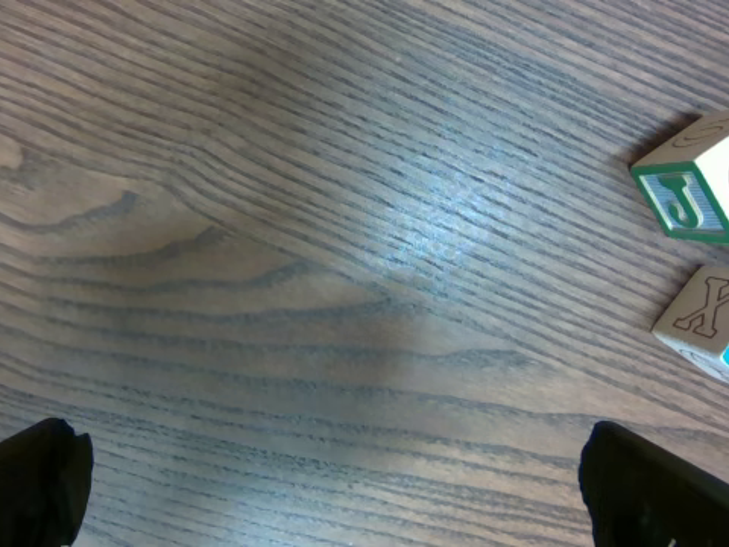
which way to nudge the arm for the soccer-ball cube at [719, 180], left or right
a) left b) right
-> b) right
How much reach is still needed along the approach axis to get level with the soccer-ball cube at [719, 180]?
a) 0.274 metres b) 0.066 metres c) 0.134 metres d) 0.032 metres
-> b) 0.066 metres
Tell me whether the soccer-ball cube at [719, 180] is above or below the gripper axis in the wrist view, and how far.
a) up: 0.035 metres b) down: 0.035 metres
-> a) up: 0.035 metres
